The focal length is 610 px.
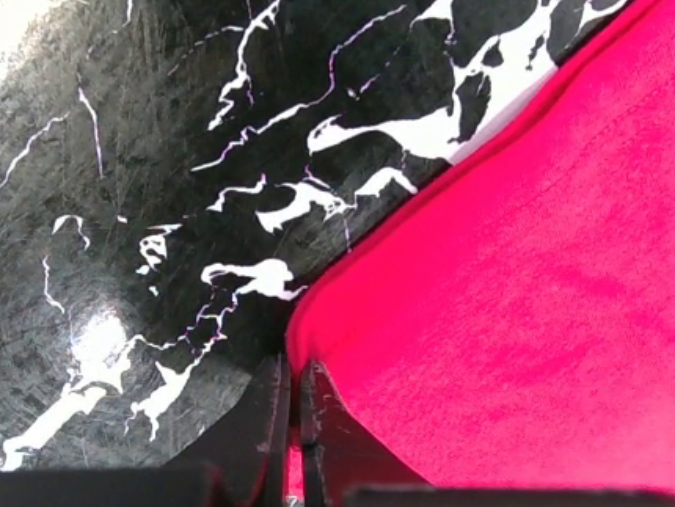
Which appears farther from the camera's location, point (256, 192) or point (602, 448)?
point (602, 448)

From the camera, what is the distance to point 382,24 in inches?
4.99

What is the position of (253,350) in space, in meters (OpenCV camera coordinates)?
(-0.020, 0.024, 0.147)

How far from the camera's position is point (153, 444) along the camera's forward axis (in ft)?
0.491

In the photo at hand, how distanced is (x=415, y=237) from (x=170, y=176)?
0.185 feet

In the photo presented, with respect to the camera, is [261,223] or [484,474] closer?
[261,223]

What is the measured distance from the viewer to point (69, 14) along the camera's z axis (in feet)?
0.369

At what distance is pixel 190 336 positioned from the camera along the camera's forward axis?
141mm

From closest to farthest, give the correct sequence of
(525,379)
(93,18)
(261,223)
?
(93,18), (261,223), (525,379)

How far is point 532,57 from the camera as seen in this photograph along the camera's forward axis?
137mm

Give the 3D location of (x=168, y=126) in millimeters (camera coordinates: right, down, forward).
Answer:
(-34, -25, 124)

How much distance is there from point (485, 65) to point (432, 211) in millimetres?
33

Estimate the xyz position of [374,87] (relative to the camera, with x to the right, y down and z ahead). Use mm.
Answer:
(7, -34, 131)

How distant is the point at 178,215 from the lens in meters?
0.131

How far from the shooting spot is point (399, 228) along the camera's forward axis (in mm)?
141

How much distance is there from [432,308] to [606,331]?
53 millimetres

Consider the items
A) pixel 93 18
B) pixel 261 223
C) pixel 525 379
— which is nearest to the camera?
pixel 93 18

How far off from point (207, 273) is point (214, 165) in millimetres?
25

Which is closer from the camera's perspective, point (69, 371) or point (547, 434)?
point (69, 371)

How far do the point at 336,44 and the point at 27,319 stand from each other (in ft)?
0.290

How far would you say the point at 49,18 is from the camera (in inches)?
4.41

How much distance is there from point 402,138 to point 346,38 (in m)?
0.024

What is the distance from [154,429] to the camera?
148mm
